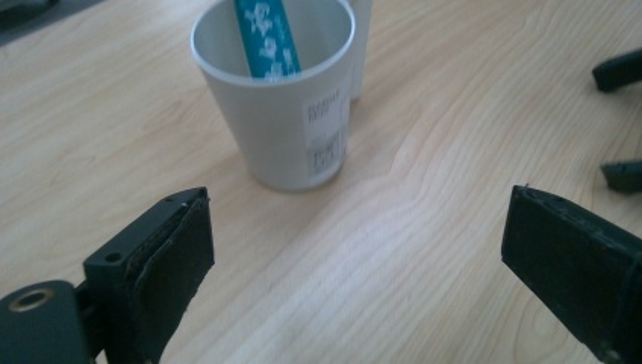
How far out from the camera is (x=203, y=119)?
0.832 feet

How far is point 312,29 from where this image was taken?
0.180 metres

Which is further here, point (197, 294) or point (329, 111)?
point (197, 294)

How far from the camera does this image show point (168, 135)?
0.246 metres

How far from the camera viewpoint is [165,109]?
26.0 centimetres

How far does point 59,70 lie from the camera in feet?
0.947

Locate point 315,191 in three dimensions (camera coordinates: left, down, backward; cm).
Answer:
(0.4, 0.6, -21.7)

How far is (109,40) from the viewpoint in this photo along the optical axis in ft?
1.016

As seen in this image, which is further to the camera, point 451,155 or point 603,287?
point 451,155

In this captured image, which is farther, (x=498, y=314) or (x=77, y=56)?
(x=77, y=56)

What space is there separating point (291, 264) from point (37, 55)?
0.314 metres

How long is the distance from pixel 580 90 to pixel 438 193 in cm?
15.7

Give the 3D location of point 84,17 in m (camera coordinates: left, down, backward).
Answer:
(0.240, -0.167, -0.330)

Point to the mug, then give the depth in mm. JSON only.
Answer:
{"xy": [280, 106], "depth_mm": 141}

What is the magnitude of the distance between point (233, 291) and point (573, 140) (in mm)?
251

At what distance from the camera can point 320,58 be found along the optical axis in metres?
0.189

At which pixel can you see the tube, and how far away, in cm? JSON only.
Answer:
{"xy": [267, 37], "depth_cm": 15.3}

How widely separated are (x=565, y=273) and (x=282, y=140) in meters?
0.123

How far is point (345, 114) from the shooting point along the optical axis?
0.574ft
